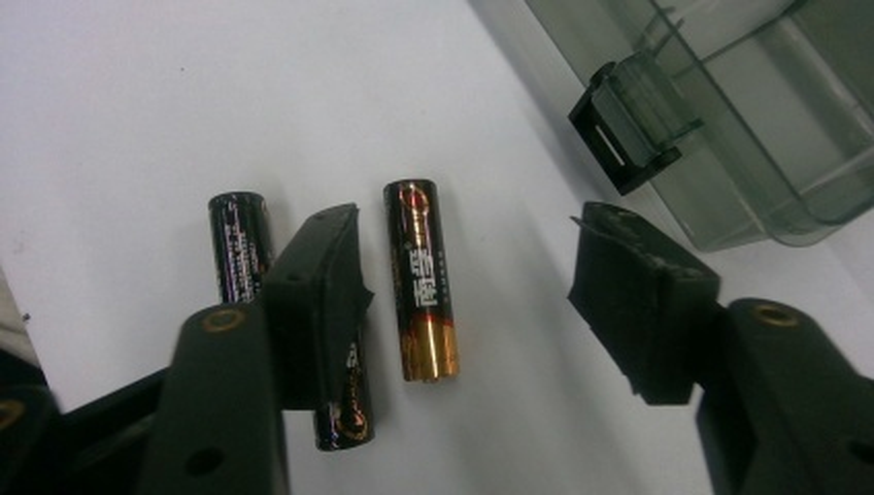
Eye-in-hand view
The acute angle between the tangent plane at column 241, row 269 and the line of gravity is 81°.
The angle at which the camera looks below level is 81°.
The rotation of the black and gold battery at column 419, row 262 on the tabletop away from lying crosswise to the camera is 83°.
